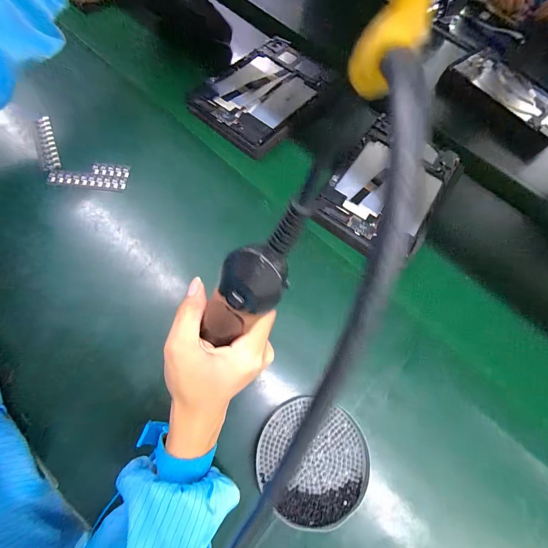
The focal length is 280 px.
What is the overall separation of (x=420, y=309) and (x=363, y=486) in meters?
0.257

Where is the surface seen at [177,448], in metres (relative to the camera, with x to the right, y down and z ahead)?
(-0.075, 0.136, 0.219)

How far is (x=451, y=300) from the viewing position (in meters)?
0.420

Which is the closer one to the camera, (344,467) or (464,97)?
(344,467)

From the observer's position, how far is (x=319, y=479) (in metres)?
0.283

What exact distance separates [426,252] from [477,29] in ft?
2.018

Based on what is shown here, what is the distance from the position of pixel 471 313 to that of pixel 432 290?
6.0 cm

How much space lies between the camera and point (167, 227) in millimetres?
584

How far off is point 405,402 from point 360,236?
0.245 m

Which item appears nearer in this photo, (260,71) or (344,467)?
(344,467)

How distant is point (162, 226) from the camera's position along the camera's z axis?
582 mm

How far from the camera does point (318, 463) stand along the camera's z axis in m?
0.289

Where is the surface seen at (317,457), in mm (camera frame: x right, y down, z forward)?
(45, 191, 291)

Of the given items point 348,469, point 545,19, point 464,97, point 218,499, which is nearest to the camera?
point 218,499

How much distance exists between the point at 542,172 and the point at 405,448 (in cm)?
57.9

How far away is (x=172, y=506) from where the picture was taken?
0.193 meters

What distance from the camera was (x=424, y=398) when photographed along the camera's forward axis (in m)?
0.395

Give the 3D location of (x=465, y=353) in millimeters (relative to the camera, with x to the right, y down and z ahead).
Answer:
(275, 114, 404)

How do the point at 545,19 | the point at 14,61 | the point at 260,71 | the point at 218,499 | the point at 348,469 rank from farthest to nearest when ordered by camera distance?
the point at 545,19, the point at 260,71, the point at 14,61, the point at 348,469, the point at 218,499

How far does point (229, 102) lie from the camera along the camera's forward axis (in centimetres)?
44.2

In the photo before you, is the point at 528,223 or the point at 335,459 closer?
the point at 335,459

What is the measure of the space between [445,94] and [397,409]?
1.967 feet

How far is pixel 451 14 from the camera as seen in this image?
2.081 feet
